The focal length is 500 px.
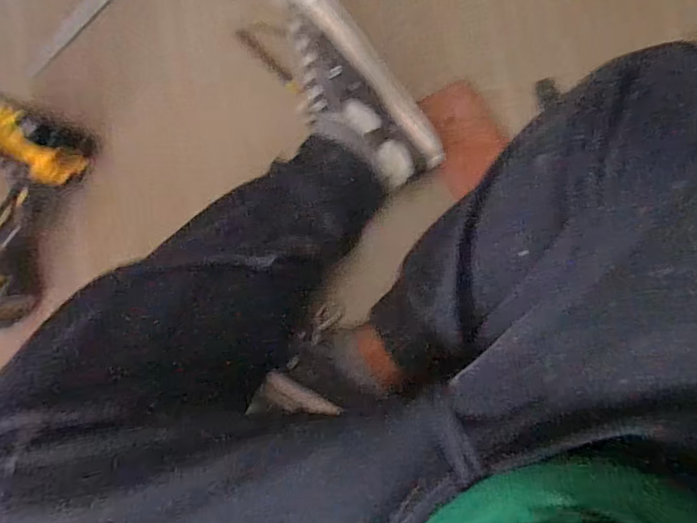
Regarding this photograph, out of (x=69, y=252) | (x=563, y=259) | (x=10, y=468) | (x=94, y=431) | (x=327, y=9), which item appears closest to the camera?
(x=10, y=468)

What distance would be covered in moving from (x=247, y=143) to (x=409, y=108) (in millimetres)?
220

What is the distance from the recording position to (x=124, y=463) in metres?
0.390

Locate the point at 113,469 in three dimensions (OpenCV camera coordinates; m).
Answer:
(-0.173, 0.153, 0.385)

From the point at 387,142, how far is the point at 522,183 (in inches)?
5.91

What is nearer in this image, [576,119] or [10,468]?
[10,468]

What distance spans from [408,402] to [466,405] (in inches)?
2.10

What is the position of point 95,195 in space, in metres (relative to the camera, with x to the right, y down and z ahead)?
(-0.312, -0.083, 0.627)

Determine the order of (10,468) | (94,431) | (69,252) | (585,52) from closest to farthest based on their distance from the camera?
1. (10,468)
2. (94,431)
3. (585,52)
4. (69,252)

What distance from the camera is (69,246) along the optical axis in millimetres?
630

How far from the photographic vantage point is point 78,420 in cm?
38.1

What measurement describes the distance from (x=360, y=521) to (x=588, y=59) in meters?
0.551

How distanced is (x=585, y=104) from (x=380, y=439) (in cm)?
34.7

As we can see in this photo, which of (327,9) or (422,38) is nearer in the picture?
(327,9)

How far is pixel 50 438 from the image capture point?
368 mm

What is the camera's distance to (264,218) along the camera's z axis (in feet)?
1.744

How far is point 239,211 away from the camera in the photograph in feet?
1.697

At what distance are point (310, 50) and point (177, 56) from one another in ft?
0.661

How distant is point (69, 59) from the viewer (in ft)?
2.139

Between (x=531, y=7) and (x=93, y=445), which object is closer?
(x=93, y=445)

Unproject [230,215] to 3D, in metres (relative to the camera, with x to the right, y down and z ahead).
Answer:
(-0.119, -0.049, 0.512)

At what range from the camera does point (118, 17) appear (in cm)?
66.7

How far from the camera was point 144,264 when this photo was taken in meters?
0.451
